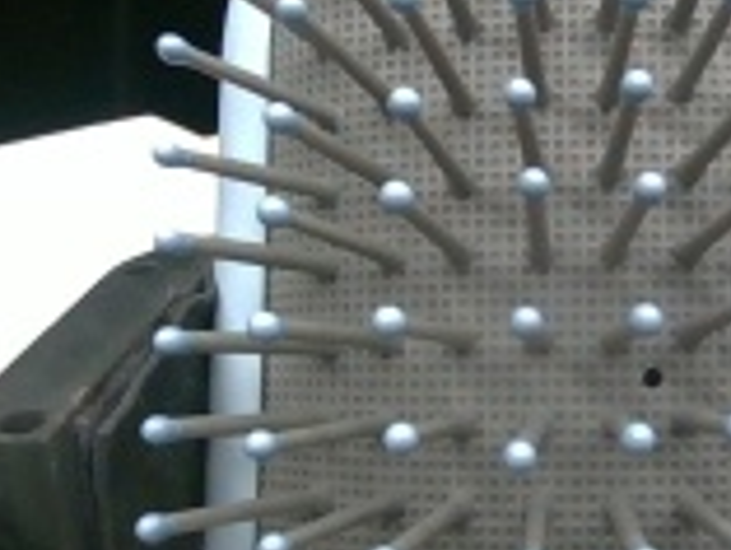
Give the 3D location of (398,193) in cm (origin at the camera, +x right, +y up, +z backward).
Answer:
(0.3, 0.6, -7.8)

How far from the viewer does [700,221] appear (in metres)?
0.08

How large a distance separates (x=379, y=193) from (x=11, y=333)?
0.35m

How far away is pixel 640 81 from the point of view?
74 millimetres

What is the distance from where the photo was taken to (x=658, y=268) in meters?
0.08

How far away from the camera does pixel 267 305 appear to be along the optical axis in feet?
0.28

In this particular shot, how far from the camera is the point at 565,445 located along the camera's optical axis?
3.26 inches

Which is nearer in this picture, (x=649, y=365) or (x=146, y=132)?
(x=649, y=365)

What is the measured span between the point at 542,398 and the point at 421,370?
1.0 cm

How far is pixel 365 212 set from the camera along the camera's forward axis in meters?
0.09

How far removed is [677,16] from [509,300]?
0.094 ft

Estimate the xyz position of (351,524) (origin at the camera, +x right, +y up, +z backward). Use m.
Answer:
(-0.001, -0.020, -0.081)

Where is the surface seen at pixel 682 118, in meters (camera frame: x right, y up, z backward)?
(0.028, 0.014, -0.085)

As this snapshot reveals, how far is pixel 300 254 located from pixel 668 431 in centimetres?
3.3

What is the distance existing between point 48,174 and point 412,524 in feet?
1.59

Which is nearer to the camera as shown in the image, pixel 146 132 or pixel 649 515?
pixel 649 515

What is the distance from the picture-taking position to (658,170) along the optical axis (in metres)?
0.08

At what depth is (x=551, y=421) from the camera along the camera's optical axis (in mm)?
83

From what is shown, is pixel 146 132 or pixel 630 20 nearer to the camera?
pixel 630 20

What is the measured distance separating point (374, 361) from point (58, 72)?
1.37 metres

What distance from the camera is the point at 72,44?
4.497 feet
